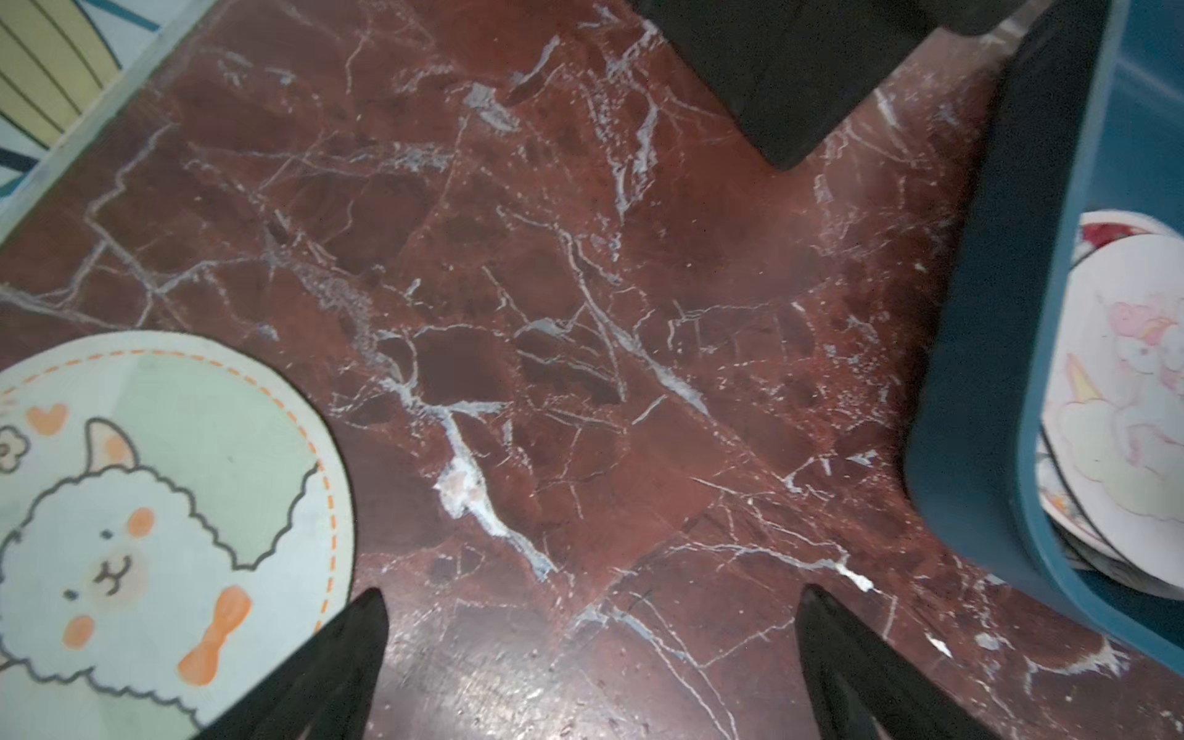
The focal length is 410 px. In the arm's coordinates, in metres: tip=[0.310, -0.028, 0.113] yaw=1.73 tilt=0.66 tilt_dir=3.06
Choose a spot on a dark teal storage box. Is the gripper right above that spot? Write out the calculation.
Dark teal storage box: at (1050, 155)
Where the gripper would land: (551, 523)
Error right in the image ≈ 0.217 m
Error up in the image ≈ 0.155 m
Image right, in the arm's axes = (cos(yaw), sin(yaw)) = (cos(1.73), sin(1.73)) = (-0.159, 0.987)
Image up, in the arm's axes = (-sin(yaw), cos(yaw)) = (-0.987, -0.159)
Move = error right × image right + error up × image up = 0.217 × (-0.159, 0.987) + 0.155 × (-0.987, -0.159) = (-0.187, 0.190) m
Goal = tip + move = (0.310, -0.028) + (-0.187, 0.190) = (0.123, 0.162) m
Length of the move = √((-0.187)² + 0.190²) = 0.267 m
Lined up (within 0.02 m)? 0.267 ≥ 0.02, so no
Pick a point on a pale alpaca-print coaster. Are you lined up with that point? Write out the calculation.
Pale alpaca-print coaster: at (179, 517)
Where the gripper would land: (551, 523)
Error right in the image ≈ -0.154 m
Error up in the image ≈ 0.005 m
Image right, in the arm's axes = (cos(yaw), sin(yaw)) = (cos(1.73), sin(1.73)) = (-0.159, 0.987)
Image up, in the arm's axes = (-sin(yaw), cos(yaw)) = (-0.987, -0.159)
Move = error right × image right + error up × image up = -0.154 × (-0.159, 0.987) + 0.005 × (-0.987, -0.159) = (0.020, -0.153) m
Goal = tip + move = (0.310, -0.028) + (0.020, -0.153) = (0.330, -0.181) m
Length of the move = √(0.020² + (-0.153)²) = 0.154 m
Lined up (within 0.02 m)? 0.154 ≥ 0.02, so no
